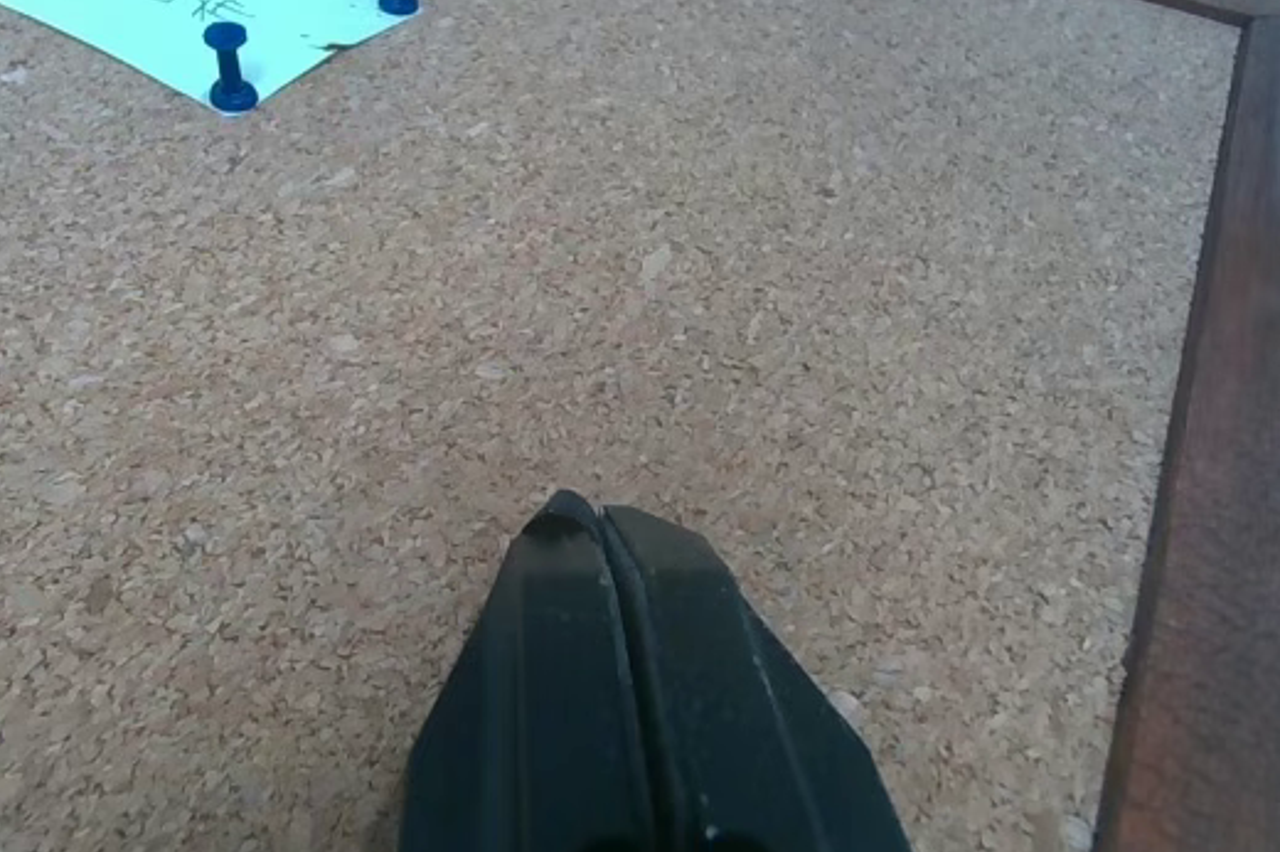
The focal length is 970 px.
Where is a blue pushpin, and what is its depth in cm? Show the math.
Position in the image: (235, 92)
Endpoints: (227, 24), (235, 112)
Apparent size = √((235 - 227)² + (112 - 24)²) = 88 px
Real size ≈ 1.4 cm
Depth = focal length × real size / apparent size = 970 × 1.4 / 88 = 15.4 cm
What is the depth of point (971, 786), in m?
0.09
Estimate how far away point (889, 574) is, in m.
0.11
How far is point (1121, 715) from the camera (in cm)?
9.8
